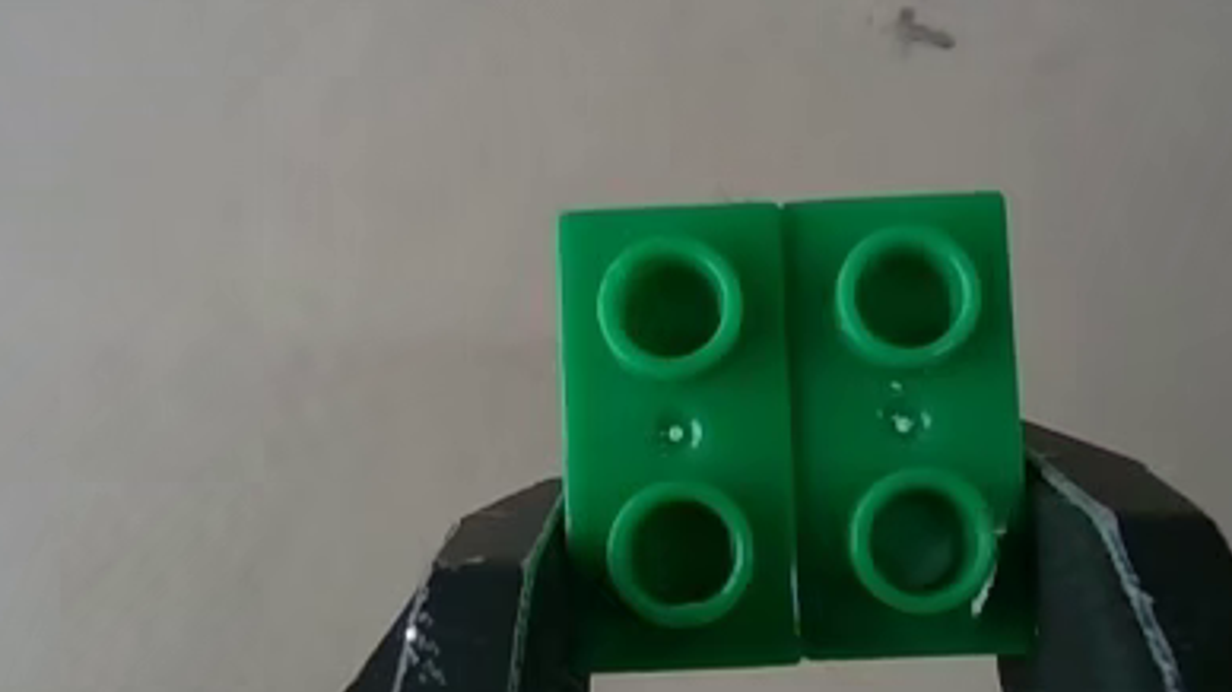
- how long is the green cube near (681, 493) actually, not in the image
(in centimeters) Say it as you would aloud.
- Three centimetres.
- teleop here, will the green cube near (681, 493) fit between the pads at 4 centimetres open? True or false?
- True.
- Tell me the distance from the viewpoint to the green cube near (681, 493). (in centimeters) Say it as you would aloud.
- Nine centimetres.
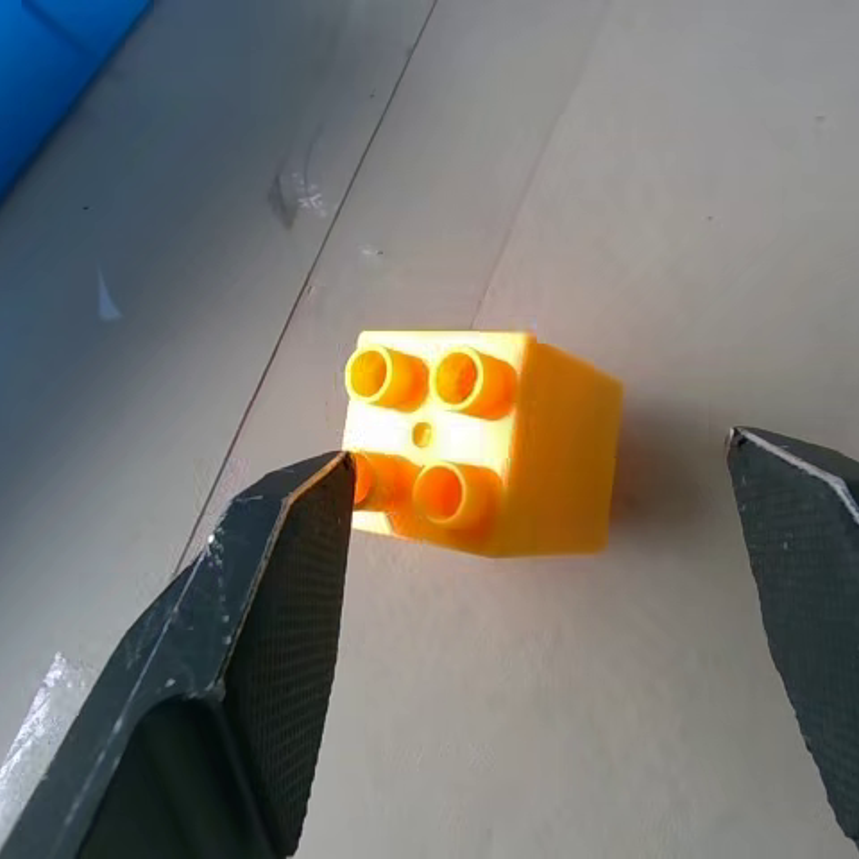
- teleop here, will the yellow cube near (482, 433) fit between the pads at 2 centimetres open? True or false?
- False.
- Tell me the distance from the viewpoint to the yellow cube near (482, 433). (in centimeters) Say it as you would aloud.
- Ten centimetres.
